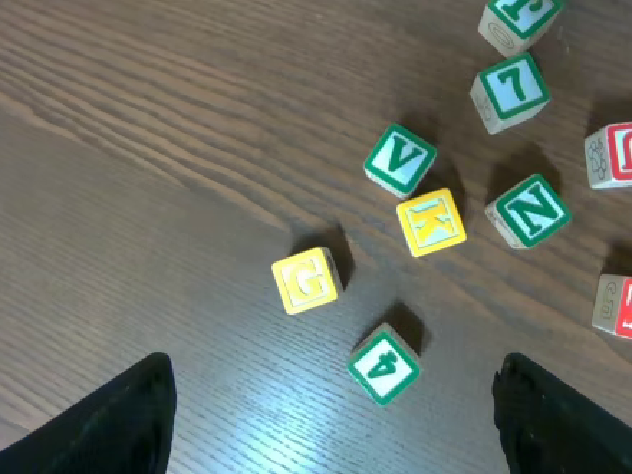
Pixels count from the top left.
left or right the green picture cube at pixel x=402, y=157 = Right.
the cropped cube at pixel x=629, y=148 lateral offset = 6.1 inches to the right.
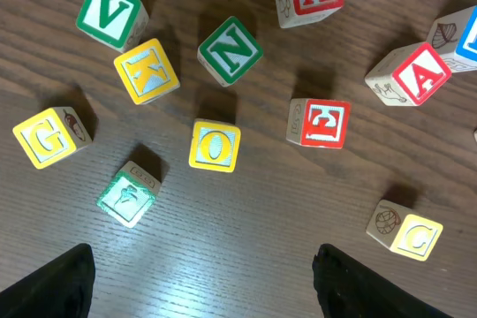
left or right the cropped cube at pixel x=410, y=74 = Right.
the green picture cube at pixel x=112, y=20 lateral offset = 2.0 inches to the left.
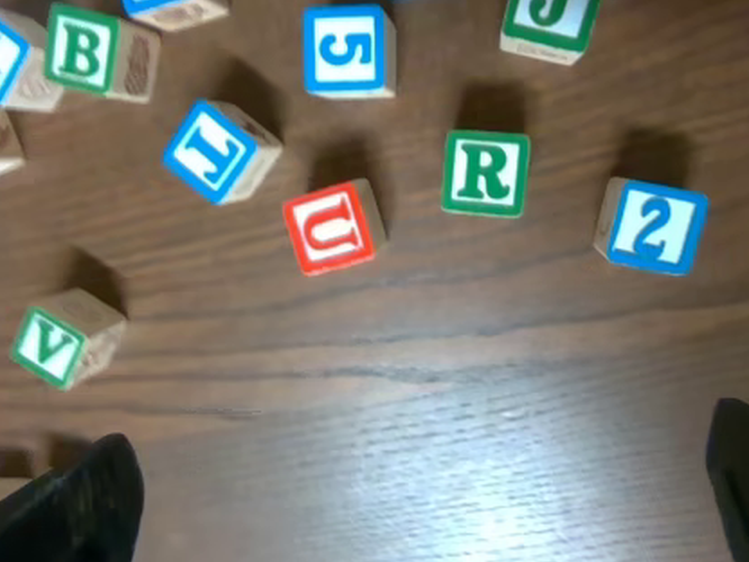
left or right the cropped cube at pixel x=350, y=33 = Left.
the green picture cube at pixel x=487, y=155 lateral offset = 1.2 inches to the right.
